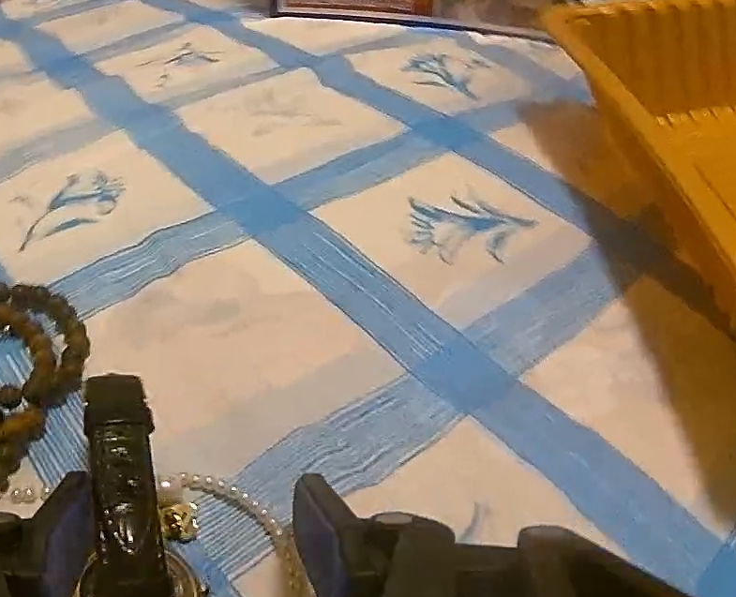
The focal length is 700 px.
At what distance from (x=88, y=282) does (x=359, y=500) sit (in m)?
0.128

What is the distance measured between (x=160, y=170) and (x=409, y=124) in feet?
0.414

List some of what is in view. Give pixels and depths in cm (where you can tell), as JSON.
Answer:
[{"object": "blue-checked tablecloth", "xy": [309, 211], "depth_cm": 27.9}, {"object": "black-strapped watch", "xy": [126, 473]}, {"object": "thin pearl bracelet", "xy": [277, 548]}]

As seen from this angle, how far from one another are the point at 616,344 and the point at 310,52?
26.6 cm

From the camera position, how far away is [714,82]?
0.356 meters

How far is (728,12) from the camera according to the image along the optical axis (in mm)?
335

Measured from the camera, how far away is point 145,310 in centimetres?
22.8

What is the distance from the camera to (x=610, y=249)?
0.912ft

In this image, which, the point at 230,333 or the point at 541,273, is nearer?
the point at 230,333

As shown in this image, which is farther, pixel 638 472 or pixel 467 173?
pixel 467 173

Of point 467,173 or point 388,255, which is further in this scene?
point 467,173

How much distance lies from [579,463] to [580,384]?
32mm

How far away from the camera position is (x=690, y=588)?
0.542 feet

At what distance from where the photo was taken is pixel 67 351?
8.03 inches

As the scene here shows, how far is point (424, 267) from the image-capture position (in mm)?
259

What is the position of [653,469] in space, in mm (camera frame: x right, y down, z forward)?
(89, 49, 195)

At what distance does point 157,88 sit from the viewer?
0.360m

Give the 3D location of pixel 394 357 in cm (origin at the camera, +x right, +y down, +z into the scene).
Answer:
(0.9, 1.9, 22.2)
